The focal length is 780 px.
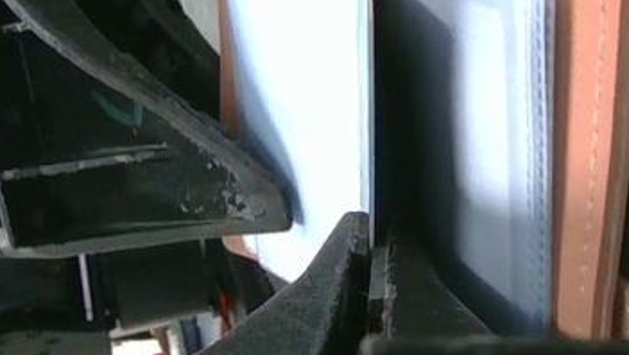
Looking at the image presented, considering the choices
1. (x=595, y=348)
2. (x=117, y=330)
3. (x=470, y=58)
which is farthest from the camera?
(x=117, y=330)

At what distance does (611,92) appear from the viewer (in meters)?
0.09

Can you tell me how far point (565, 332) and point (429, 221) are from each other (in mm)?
40

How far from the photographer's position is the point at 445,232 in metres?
0.14

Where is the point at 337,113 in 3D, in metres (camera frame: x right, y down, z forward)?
(0.006, -0.014, 0.176)

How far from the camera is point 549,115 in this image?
98mm

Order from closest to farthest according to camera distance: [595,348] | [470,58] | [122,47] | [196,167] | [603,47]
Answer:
[595,348] → [603,47] → [470,58] → [196,167] → [122,47]

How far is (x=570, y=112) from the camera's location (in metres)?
0.10

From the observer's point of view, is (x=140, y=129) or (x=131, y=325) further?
(x=131, y=325)

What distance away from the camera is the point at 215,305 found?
1.446 feet

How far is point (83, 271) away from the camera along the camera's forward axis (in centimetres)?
43.0

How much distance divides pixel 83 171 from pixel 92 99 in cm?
2.1

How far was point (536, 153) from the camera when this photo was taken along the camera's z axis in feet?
0.33

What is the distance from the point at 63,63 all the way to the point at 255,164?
6.1 centimetres

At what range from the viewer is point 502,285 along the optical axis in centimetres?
11.7

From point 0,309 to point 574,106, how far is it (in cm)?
35.8

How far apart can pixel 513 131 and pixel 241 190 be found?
0.11m

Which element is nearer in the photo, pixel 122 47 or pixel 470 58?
pixel 470 58

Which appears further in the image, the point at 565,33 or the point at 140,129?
the point at 140,129

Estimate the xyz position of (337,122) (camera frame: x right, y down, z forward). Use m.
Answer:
(0.006, -0.013, 0.177)

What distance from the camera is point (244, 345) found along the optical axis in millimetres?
90

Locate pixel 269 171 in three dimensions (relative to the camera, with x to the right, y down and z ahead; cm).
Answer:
(-1.1, -0.2, 21.0)
